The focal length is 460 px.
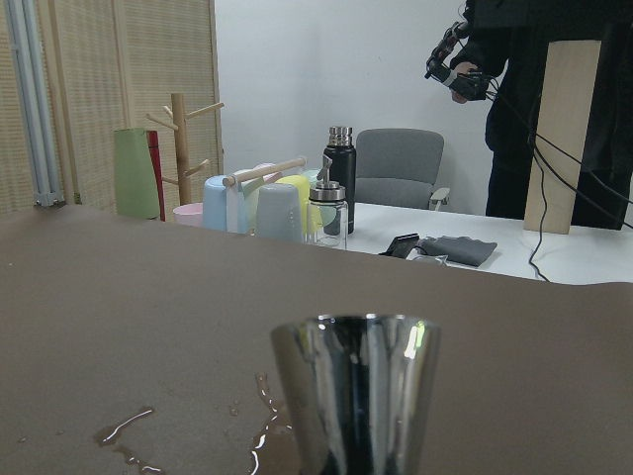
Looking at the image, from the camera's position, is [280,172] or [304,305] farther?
[280,172]

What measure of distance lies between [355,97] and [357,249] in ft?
5.678

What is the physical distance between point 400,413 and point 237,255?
0.399 m

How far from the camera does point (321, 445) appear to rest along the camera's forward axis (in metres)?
0.178

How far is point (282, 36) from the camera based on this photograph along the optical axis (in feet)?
8.241

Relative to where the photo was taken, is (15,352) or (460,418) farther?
(15,352)

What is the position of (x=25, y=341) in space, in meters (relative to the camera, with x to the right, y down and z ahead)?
(-0.229, 0.080, 0.360)

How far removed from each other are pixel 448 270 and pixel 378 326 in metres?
0.350

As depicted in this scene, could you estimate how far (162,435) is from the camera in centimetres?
26.4

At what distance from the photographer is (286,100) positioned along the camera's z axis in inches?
102.64

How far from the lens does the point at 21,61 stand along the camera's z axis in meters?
0.700

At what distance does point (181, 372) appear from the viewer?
324 millimetres

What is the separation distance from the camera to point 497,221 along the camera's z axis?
1.110 meters

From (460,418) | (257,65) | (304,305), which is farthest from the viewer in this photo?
(257,65)

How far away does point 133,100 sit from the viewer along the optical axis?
162.5cm

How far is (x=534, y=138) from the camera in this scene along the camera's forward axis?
39.16 inches

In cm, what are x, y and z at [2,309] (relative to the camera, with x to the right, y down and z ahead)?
(-28.4, 6.2, 41.4)

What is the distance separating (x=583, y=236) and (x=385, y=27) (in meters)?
1.679

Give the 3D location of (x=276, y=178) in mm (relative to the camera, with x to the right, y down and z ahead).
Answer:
(-69, -104, 781)

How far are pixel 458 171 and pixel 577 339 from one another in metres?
2.071

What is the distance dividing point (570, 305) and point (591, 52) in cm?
70.9

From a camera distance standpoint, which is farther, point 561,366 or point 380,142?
point 380,142

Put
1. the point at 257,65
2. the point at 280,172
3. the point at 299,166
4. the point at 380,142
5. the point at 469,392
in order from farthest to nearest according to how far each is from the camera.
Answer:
the point at 257,65
the point at 380,142
the point at 299,166
the point at 280,172
the point at 469,392
